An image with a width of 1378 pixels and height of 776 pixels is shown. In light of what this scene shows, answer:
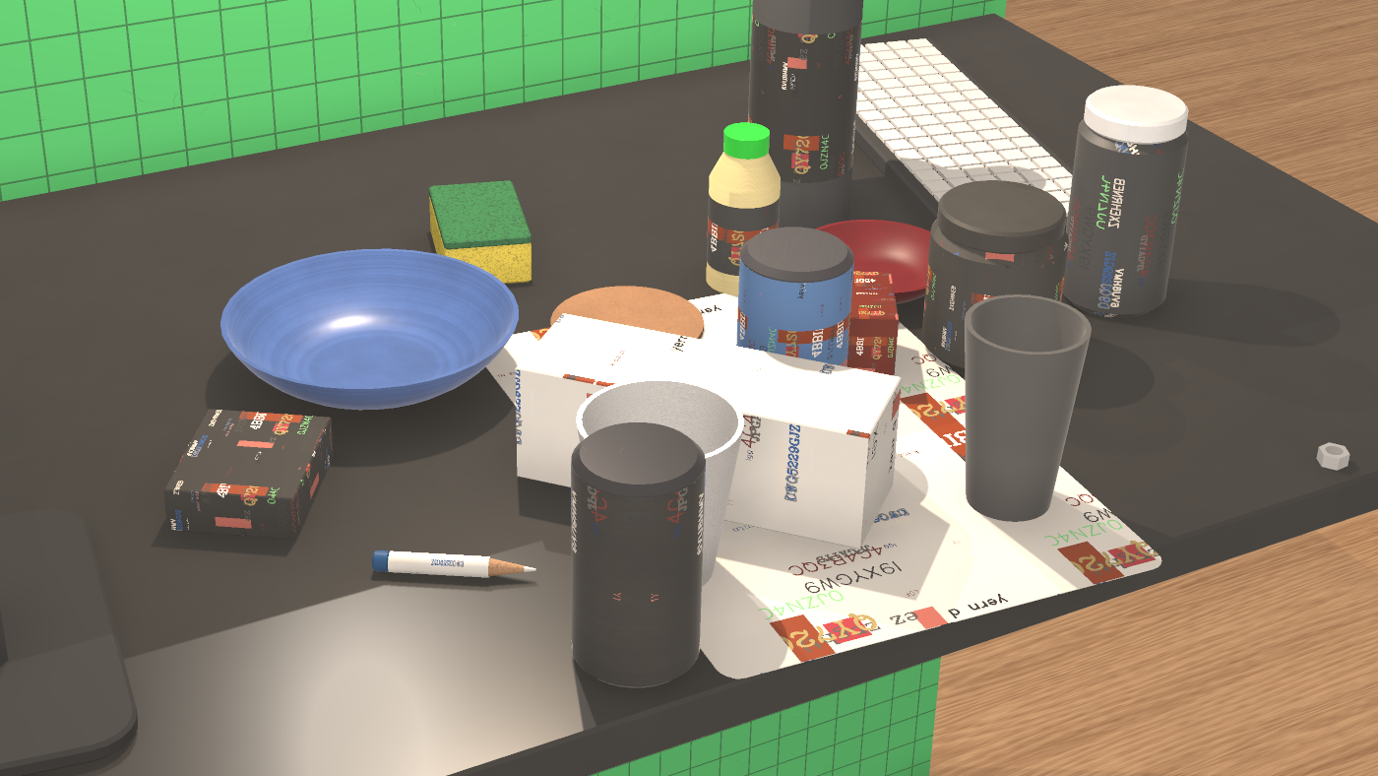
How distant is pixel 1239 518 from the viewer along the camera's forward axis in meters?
1.287

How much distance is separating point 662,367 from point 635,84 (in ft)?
1.970

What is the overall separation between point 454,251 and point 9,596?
42.5 centimetres

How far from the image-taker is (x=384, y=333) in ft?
4.726

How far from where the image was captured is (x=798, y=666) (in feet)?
3.799

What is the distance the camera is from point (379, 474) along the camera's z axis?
4.278 feet

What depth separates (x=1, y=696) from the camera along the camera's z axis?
110.1 centimetres

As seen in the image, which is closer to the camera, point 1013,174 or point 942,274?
point 942,274

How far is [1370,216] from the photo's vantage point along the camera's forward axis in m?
3.674

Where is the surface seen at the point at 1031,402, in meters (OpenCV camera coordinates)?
(0.187, 0.008, 1.227)

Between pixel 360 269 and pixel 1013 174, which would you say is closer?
pixel 360 269

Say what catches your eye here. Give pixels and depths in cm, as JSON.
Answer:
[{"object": "cup", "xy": [1019, 400], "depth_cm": 122.7}, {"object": "box", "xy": [785, 405], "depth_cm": 123.8}]

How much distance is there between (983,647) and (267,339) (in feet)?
4.611

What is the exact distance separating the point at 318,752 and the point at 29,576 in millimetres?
214

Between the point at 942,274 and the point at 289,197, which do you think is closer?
the point at 942,274

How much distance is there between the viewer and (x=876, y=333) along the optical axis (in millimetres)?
1382

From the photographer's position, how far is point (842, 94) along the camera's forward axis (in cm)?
154.7

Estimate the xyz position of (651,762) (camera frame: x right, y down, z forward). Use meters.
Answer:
(-0.037, 0.367, 2.201)
